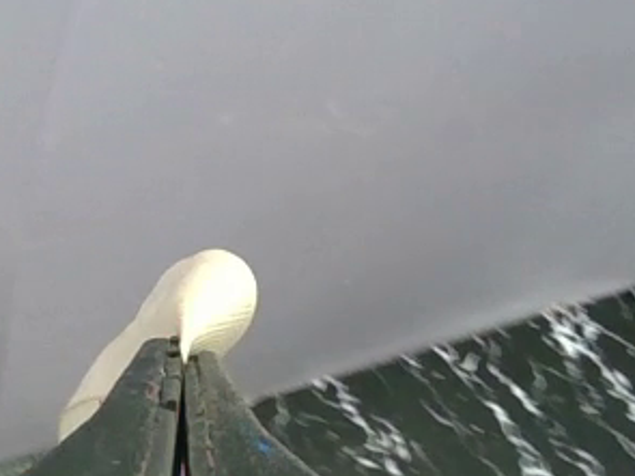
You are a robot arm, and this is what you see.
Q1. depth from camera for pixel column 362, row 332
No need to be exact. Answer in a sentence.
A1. The distance from the camera to pixel column 362, row 332 is 74 cm.

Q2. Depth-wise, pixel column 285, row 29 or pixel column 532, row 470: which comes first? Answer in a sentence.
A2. Between pixel column 285, row 29 and pixel column 532, row 470, the one closer to the camera is pixel column 285, row 29.

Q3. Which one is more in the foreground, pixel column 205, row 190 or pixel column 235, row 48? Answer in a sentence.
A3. Of pixel column 205, row 190 and pixel column 235, row 48, the lower depth value goes to pixel column 235, row 48.

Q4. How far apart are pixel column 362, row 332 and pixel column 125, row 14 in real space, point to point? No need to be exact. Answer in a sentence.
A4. The actual distance between pixel column 362, row 332 and pixel column 125, row 14 is close to 41 cm.

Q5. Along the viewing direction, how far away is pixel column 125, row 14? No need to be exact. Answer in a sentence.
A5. In this image, the depth of pixel column 125, row 14 is roughly 38 cm.

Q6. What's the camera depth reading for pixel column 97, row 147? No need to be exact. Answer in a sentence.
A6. The distance from the camera to pixel column 97, row 147 is 43 cm.

